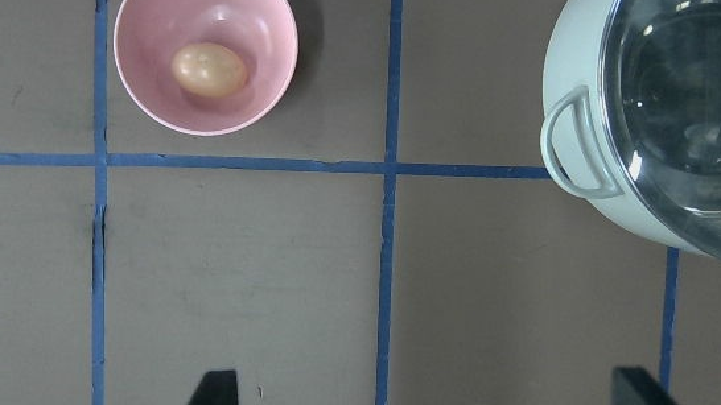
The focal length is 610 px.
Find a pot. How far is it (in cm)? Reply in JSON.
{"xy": [667, 73], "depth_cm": 45.7}
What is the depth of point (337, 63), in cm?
50.3
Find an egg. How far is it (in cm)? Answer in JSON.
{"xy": [209, 70], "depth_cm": 47.7}
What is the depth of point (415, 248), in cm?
51.2
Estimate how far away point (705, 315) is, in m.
0.515
